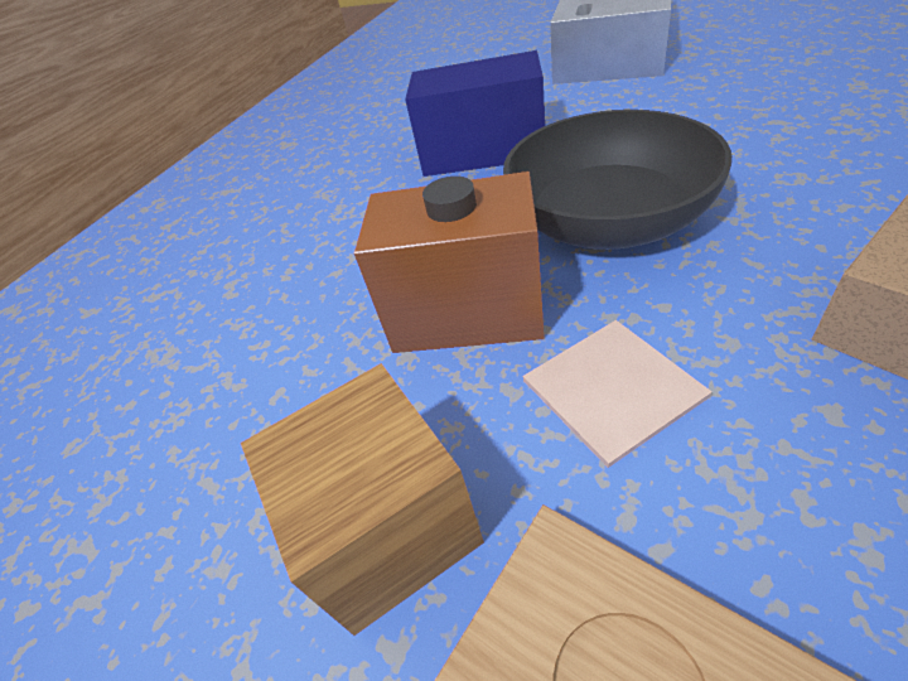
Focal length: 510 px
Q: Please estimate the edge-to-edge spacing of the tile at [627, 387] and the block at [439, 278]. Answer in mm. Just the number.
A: 15
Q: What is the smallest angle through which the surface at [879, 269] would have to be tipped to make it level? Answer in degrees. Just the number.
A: 0
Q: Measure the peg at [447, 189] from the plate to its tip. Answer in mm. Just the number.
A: 9
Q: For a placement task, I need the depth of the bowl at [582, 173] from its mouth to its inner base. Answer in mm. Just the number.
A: 29
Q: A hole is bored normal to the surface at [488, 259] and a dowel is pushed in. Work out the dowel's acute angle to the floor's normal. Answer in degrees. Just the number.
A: 90
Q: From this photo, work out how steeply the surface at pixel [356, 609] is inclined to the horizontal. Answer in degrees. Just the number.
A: 90
